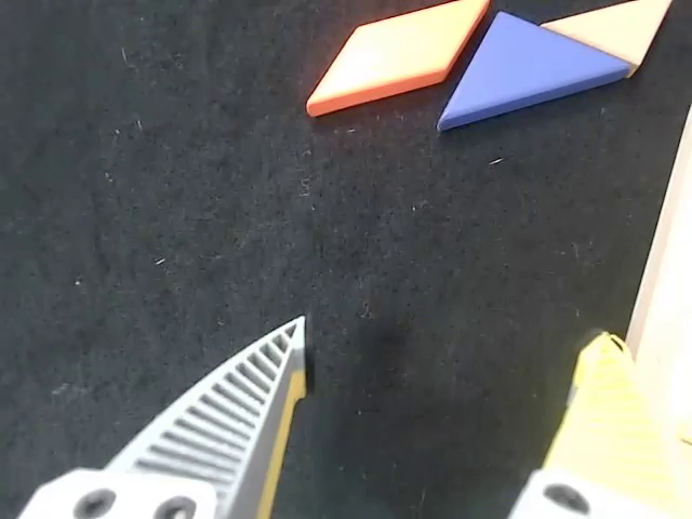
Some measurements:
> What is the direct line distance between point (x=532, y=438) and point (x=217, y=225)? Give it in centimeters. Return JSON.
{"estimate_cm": 11.5}
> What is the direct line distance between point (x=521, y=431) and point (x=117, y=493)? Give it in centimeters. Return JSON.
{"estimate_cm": 11.1}
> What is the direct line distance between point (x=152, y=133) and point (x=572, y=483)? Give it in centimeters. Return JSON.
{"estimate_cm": 15.9}
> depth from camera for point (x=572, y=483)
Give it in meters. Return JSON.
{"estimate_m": 0.075}
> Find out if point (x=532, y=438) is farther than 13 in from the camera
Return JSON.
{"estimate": false}
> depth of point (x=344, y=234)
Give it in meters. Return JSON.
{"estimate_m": 0.159}
